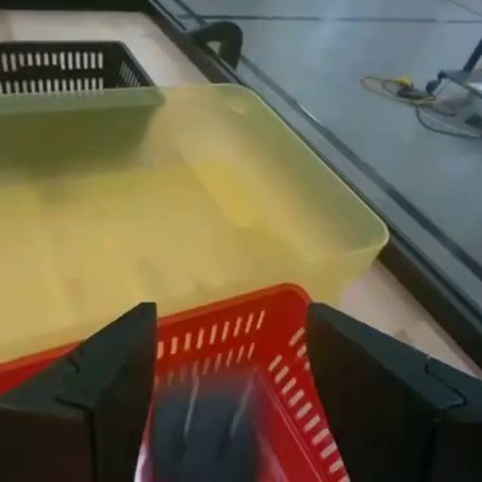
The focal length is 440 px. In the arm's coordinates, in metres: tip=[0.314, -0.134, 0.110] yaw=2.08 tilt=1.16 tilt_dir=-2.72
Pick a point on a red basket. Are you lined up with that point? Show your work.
Red basket: at (241, 334)
Going straight down, the gripper lands at: (167, 461)
Error right in the image ≈ 0.028 m
Error up in the image ≈ 0.051 m
Image right, in the arm's axes = (cos(yaw), sin(yaw)) = (cos(2.08), sin(2.08)) = (-0.487, 0.873)
Image up, in the arm's axes = (-sin(yaw), cos(yaw)) = (-0.873, -0.487)
Move = error right · image right + error up · image up = 0.028 · (-0.487, 0.873) + 0.051 · (-0.873, -0.487) = (-0.058, 0.000) m
New position = tip + move = (0.314, -0.134) + (-0.058, 0.000) = (0.256, -0.134) m
Length of the move = √((-0.058)² + 0.000²) = 0.058 m
Lined up (within 0.02 m)? 0.058 ≥ 0.02, so no
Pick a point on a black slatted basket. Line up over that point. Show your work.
Black slatted basket: at (97, 121)
Going straight down, the gripper lands at: (167, 461)
Error right in the image ≈ -0.064 m
Error up in the image ≈ 0.219 m
Image right, in the arm's axes = (cos(yaw), sin(yaw)) = (cos(2.08), sin(2.08)) = (-0.487, 0.873)
Image up, in the arm's axes = (-sin(yaw), cos(yaw)) = (-0.873, -0.487)
Move = error right · image right + error up · image up = -0.064 · (-0.487, 0.873) + 0.219 · (-0.873, -0.487) = (-0.160, -0.163) m
New position = tip + move = (0.314, -0.134) + (-0.160, -0.163) = (0.154, -0.297) m
Length of the move = √((-0.160)² + (-0.163)²) = 0.228 m
Already lined up (within 0.02 m)? 0.228 ≥ 0.02, so no
